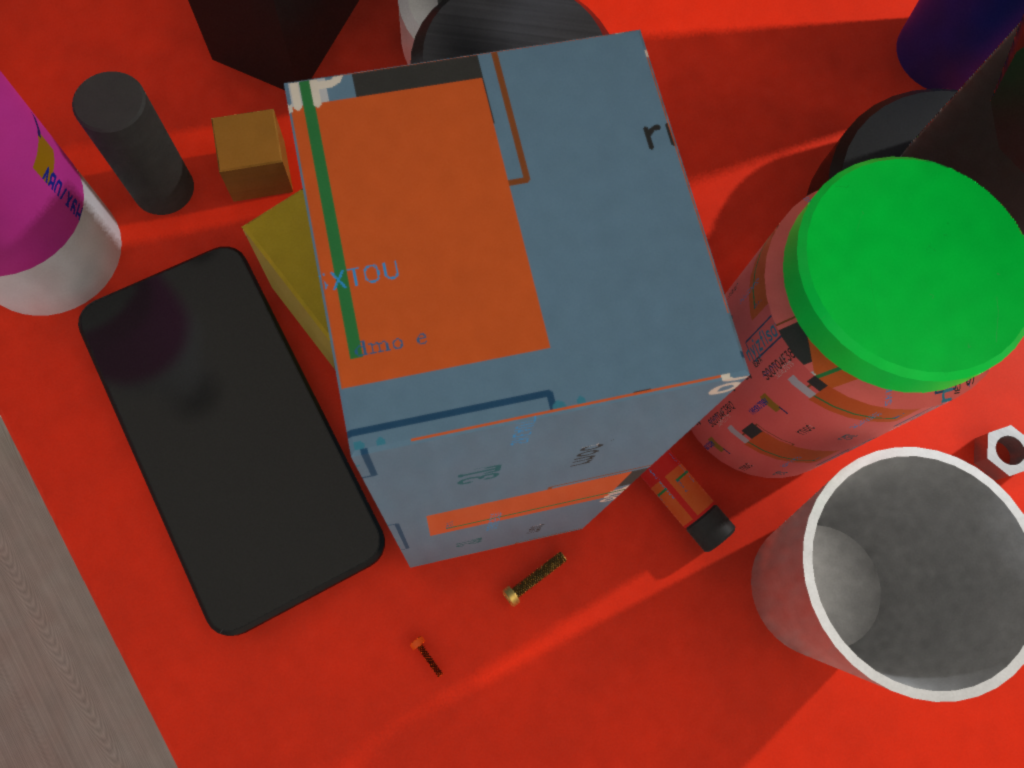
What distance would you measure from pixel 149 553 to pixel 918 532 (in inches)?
11.46

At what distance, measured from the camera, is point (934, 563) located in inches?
12.47

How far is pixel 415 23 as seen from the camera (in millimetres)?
375

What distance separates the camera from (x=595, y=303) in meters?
0.15

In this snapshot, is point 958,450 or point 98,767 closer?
point 958,450

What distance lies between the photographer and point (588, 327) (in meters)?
0.15

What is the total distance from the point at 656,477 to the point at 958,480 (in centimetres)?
10.7

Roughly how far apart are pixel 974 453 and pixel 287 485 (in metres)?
0.29

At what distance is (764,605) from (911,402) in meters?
0.11

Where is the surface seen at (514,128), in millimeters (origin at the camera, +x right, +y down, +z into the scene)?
(0, -48, 162)

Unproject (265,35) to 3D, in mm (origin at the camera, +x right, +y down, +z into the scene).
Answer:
(-104, -146, 364)

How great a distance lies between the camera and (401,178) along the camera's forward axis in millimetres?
158

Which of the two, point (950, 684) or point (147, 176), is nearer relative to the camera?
point (950, 684)

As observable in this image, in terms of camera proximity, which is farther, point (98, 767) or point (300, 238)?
point (98, 767)

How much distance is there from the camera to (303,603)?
0.34 metres

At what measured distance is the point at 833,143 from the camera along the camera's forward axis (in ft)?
1.35

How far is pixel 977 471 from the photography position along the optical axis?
280mm
